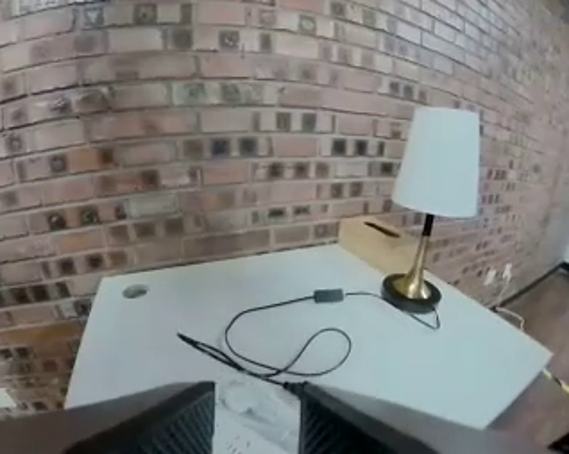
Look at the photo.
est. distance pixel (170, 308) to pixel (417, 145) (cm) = 55
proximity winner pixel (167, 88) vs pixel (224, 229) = pixel (167, 88)
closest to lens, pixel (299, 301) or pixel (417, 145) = pixel (417, 145)
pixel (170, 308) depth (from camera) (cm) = 49
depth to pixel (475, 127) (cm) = 41
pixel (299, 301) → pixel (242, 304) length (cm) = 12
